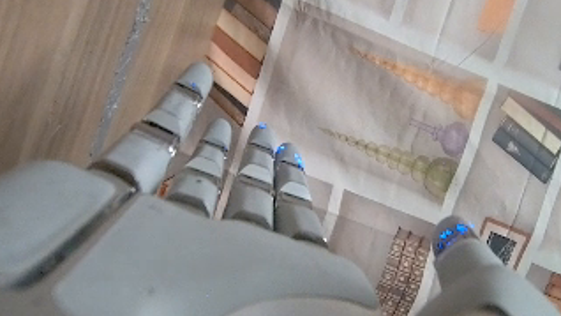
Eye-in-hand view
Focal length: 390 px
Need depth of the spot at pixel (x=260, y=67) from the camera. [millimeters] 547mm
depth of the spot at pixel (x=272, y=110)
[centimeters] 56cm
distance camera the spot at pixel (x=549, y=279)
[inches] 23in
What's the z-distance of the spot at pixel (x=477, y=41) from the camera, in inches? 21in
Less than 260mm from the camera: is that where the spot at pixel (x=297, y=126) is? No
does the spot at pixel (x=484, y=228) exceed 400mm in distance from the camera Yes
